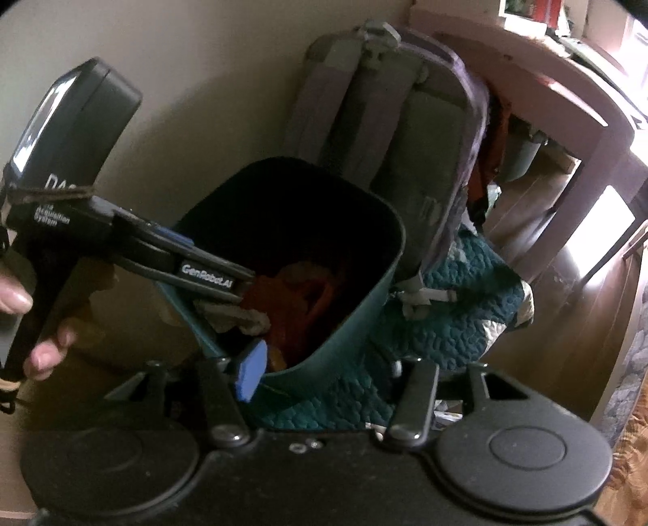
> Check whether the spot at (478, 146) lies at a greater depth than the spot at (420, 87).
yes
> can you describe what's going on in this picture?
it's an indoor corner where a hand on the left holds a black handheld device, with dark gripper parts along the bottom. an open container with some reddish stuff inside sits in the middle, and a bag leans against the wall behind it. there's quilted teal fabric beside them, and a pinkish piece of furniture and a shiny wooden floor on the right.
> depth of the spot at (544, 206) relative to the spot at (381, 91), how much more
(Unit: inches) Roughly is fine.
30 inches
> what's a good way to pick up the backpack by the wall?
grab it by the loop at the top and lift it slowly so it doesn't knock into the things around it.
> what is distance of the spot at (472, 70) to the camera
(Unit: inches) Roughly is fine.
17 inches
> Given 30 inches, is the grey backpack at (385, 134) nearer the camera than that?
yes
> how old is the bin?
i can't tell its age from a photo.
